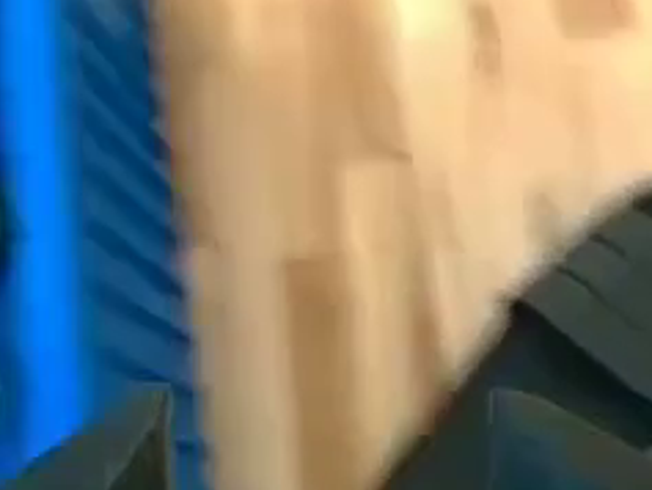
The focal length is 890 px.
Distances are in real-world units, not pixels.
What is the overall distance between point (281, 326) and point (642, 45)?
0.252m

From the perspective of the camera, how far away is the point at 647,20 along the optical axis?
50.6 cm

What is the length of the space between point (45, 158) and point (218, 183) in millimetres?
210

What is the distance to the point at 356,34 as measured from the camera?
1.835 ft

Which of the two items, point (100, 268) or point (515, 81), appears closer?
point (100, 268)

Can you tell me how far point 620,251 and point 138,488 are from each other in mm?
372

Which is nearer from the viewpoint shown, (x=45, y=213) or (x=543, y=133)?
(x=45, y=213)

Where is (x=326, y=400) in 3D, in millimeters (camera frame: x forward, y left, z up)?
(492, 1, -86)

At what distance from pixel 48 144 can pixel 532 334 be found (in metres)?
0.245

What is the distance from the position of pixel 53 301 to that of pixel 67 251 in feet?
0.066

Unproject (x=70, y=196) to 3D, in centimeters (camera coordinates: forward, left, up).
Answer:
(34.9, 10.2, 1.9)

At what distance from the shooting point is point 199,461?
1.592 ft

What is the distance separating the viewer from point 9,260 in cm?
55.0

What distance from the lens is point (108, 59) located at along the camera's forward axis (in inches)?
19.01

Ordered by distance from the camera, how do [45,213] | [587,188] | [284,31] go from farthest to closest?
1. [284,31]
2. [587,188]
3. [45,213]

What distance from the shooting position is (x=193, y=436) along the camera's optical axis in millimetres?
485

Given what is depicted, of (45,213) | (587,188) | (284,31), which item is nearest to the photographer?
(45,213)

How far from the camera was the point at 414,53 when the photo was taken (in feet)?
1.782

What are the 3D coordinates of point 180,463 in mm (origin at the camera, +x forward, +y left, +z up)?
(455, 76, -114)

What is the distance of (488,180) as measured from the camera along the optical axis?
0.505 meters

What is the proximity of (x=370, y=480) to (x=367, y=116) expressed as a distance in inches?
8.37

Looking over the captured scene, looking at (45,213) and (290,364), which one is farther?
(290,364)

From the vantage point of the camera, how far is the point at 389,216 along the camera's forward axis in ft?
1.692
